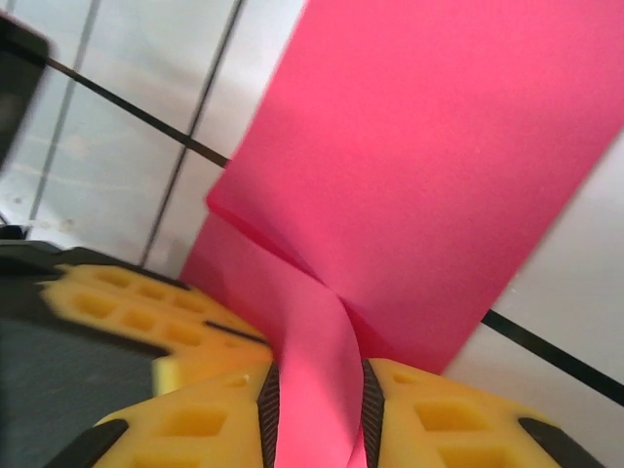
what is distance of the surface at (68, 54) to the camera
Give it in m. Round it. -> 0.20 m
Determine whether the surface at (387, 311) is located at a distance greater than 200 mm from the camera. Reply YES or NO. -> NO
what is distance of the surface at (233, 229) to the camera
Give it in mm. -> 136 mm
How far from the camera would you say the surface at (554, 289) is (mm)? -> 86 mm
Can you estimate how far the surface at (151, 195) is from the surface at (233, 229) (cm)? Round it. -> 5 cm
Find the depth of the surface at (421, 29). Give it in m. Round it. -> 0.10 m
